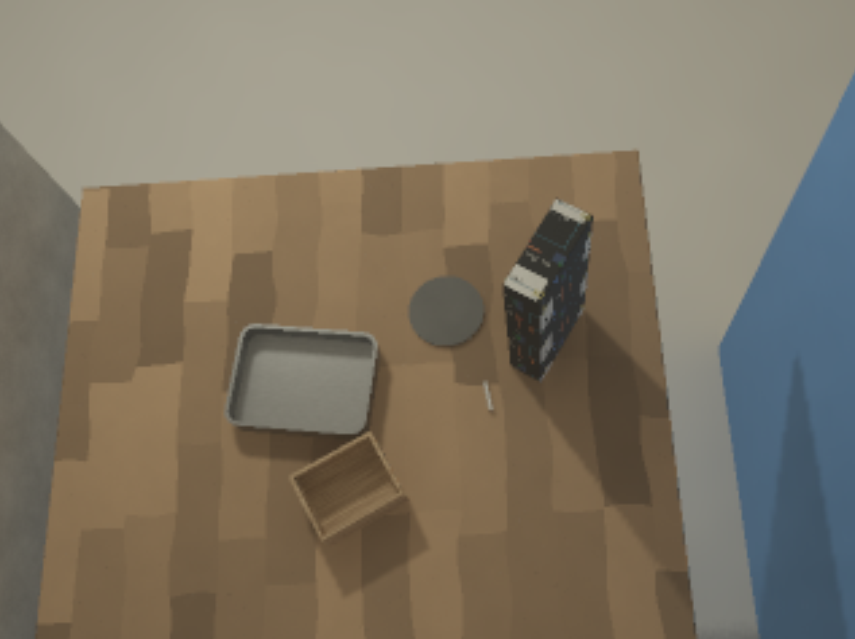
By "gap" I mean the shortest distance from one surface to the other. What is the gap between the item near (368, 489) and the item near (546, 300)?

0.183 meters

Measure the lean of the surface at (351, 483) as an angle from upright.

90 degrees

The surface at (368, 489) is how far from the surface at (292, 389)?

0.157 meters

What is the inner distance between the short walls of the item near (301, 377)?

0.159 meters

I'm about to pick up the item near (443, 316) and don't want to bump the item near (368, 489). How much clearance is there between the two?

0.136 meters

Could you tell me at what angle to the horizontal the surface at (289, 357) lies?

0 degrees

